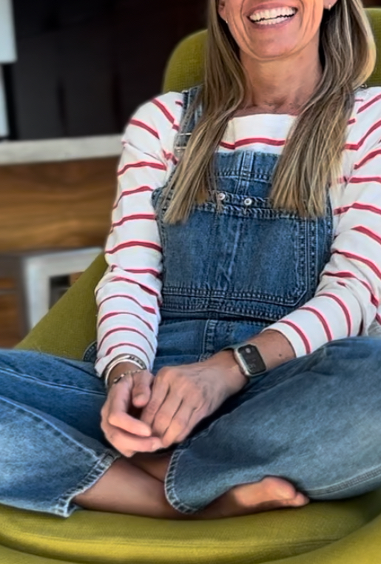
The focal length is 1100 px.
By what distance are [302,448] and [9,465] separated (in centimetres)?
33

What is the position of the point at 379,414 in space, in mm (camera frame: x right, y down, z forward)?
(185, 130, 1084)

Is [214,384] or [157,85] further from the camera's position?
[157,85]

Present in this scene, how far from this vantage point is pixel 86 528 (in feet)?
3.90

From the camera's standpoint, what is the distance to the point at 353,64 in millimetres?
1577

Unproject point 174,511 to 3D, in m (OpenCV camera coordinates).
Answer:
(-0.02, 0.25, 1.22)

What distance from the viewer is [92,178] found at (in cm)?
351

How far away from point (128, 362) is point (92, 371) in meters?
0.08

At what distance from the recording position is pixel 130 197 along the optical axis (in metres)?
1.60

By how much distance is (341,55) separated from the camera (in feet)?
5.21

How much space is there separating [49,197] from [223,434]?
7.71 feet

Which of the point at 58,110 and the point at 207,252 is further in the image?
the point at 58,110

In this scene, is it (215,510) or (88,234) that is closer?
(215,510)

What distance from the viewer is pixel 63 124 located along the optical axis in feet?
23.3

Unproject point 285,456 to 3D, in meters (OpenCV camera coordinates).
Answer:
(0.10, 0.18, 1.11)

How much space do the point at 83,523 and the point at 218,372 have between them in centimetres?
23

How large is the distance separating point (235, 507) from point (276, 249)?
16.3 inches

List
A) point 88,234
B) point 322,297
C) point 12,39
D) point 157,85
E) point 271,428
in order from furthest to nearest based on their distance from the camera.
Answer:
point 157,85
point 12,39
point 88,234
point 322,297
point 271,428

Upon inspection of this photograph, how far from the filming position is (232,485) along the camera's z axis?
1.15 meters

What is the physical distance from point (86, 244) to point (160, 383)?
231 centimetres

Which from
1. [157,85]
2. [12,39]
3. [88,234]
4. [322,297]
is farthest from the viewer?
[157,85]

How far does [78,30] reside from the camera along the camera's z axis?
6845 mm

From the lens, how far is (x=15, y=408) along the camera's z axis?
48.6 inches
